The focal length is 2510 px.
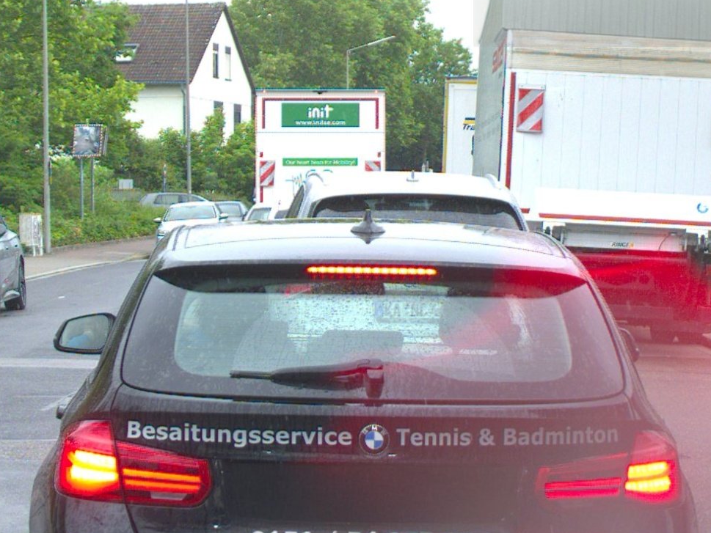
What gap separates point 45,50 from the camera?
7326 centimetres

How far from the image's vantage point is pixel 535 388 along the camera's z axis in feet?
22.0

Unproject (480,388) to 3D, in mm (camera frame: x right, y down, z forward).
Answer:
(334, 325, 6720)

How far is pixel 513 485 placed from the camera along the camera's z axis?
6006mm

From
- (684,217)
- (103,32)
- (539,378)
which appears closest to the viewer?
(539,378)

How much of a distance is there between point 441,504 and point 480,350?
2.51 feet

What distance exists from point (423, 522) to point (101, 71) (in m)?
67.1

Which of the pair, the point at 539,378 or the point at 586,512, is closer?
the point at 586,512

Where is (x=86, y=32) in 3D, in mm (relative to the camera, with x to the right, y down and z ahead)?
(-7858, -6811, 73370)

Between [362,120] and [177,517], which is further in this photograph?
[362,120]

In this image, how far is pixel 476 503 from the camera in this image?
5995mm

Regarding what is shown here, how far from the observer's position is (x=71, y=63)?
7186 cm

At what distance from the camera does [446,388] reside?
21.6ft

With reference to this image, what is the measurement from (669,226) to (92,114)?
49977 mm

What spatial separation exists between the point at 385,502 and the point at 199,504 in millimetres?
447

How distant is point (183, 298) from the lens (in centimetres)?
609

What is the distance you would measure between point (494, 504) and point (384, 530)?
271 millimetres

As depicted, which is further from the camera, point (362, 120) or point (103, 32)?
point (103, 32)

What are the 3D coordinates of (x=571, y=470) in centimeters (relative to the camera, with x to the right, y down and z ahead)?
(52, 49, 605)

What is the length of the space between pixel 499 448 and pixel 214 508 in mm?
707

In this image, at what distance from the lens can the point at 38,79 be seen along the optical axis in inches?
2918

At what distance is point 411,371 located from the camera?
667 centimetres

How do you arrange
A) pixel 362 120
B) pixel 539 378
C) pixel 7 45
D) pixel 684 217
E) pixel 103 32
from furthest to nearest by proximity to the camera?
pixel 103 32, pixel 7 45, pixel 362 120, pixel 684 217, pixel 539 378
